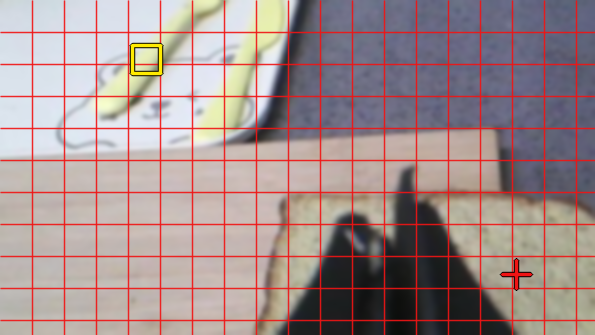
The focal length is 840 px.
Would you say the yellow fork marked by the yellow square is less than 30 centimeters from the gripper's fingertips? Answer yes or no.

No.

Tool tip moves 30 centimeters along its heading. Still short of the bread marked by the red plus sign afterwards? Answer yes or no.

No.

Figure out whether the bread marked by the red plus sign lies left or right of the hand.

right

